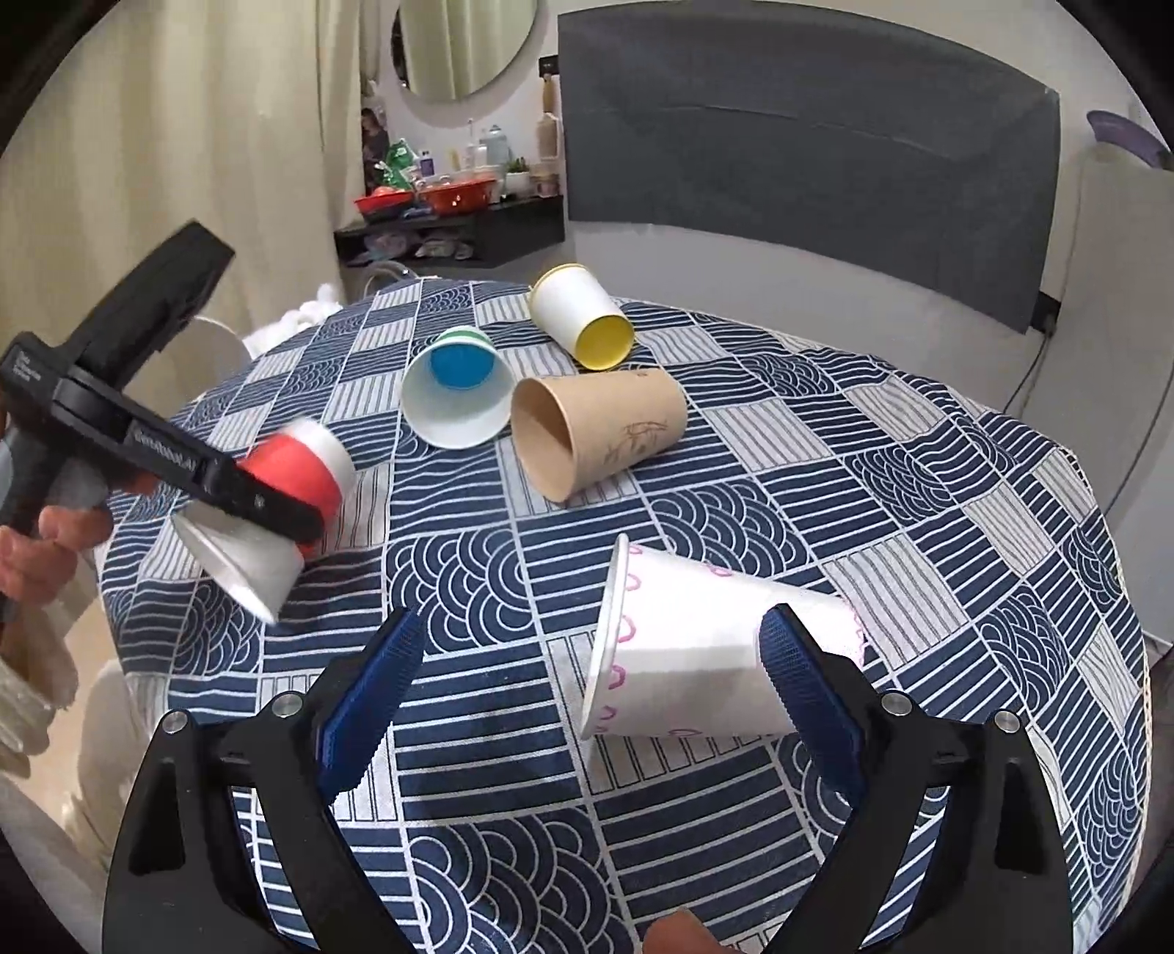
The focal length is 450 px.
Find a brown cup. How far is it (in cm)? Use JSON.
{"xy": [580, 428], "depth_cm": 21.5}
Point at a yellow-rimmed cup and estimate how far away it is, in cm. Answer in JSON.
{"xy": [572, 306], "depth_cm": 35.0}
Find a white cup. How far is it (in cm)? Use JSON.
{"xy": [674, 650], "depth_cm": 12.0}
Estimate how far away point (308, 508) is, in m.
0.177
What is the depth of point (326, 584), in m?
0.213
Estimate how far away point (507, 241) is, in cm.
92.1
